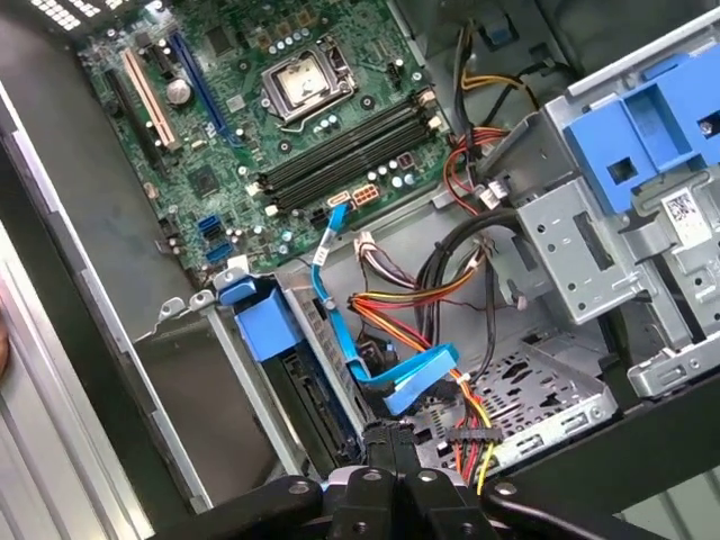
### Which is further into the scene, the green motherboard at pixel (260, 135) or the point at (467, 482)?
The green motherboard at pixel (260, 135)

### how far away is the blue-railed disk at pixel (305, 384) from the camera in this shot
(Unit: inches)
8.8 in

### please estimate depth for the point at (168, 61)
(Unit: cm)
36.3 cm

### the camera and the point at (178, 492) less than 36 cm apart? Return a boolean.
True

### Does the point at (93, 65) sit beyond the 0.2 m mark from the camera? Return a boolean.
True

